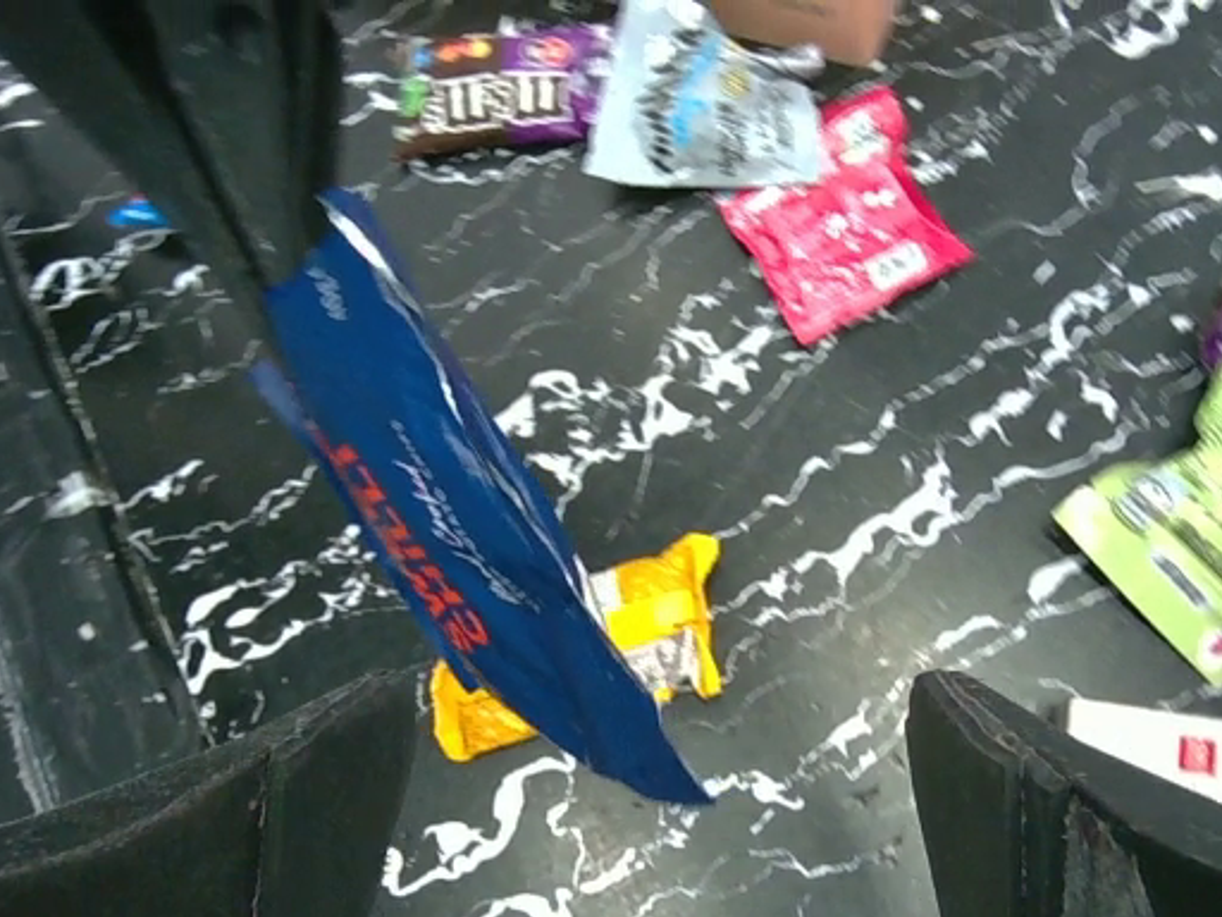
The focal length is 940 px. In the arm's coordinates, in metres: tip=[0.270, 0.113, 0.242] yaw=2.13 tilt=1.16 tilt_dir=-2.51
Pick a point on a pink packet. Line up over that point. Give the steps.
Pink packet: pixel (841, 244)
Going straight down, the gripper lands at: (766, 781)
Gap right in the image: about 0.038 m
Gap up in the image: about 0.224 m
Image right, in the arm's axes = (cos(yaw), sin(yaw)) = (cos(2.13), sin(2.13)) = (-0.531, 0.848)
Image up, in the arm's axes = (-sin(yaw), cos(yaw)) = (-0.848, -0.531)
Move = gap right * image right + gap up * image up = 0.038 * (-0.531, 0.848) + 0.224 * (-0.848, -0.531) = (-0.210, -0.087) m
Target = tip + move = (0.270, 0.113) + (-0.210, -0.087) = (0.060, 0.026) m
Distance to move = sqrt((-0.210)^2 + (-0.087)^2) = 0.227 m
Lined up already (within 0.02 m)? 0.227 >= 0.02, so no
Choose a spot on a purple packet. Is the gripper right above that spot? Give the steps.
Purple packet: pixel (490, 89)
Going straight down, the gripper lands at: (766, 781)
Gap right in the image: about -0.120 m
Gap up in the image: about 0.313 m
Image right, in the arm's axes = (cos(yaw), sin(yaw)) = (cos(2.13), sin(2.13)) = (-0.531, 0.848)
Image up, in the arm's axes = (-sin(yaw), cos(yaw)) = (-0.848, -0.531)
Move = gap right * image right + gap up * image up = -0.120 * (-0.531, 0.848) + 0.313 * (-0.848, -0.531) = (-0.202, -0.268) m
Target = tip + move = (0.270, 0.113) + (-0.202, -0.268) = (0.068, -0.155) m
Distance to move = sqrt((-0.202)^2 + (-0.268)^2) = 0.336 m
Lined up (within 0.02 m)? 0.336 >= 0.02, so no
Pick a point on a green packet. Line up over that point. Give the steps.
Green packet: pixel (1206, 536)
Going straight down, the gripper lands at: (766, 781)
Gap right in the image: about 0.166 m
Gap up in the image: about 0.085 m
Image right, in the arm's axes = (cos(yaw), sin(yaw)) = (cos(2.13), sin(2.13)) = (-0.531, 0.848)
Image up, in the arm's axes = (-sin(yaw), cos(yaw)) = (-0.848, -0.531)
Move = gap right * image right + gap up * image up = 0.166 * (-0.531, 0.848) + 0.085 * (-0.848, -0.531) = (-0.160, 0.096) m
Target = tip + move = (0.270, 0.113) + (-0.160, 0.096) = (0.110, 0.209) m
Distance to move = sqrt((-0.160)^2 + 0.096^2) = 0.187 m
Lined up already (within 0.02 m)? 0.187 >= 0.02, so no
